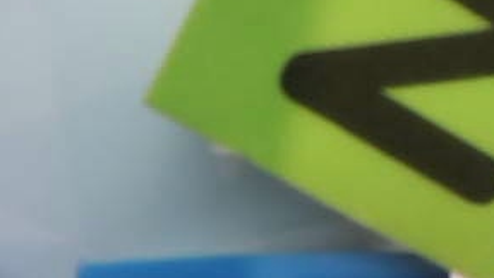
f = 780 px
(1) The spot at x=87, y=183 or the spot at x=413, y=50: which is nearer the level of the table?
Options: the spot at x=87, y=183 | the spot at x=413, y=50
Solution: the spot at x=87, y=183
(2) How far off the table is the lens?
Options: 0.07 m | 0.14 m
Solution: 0.14 m
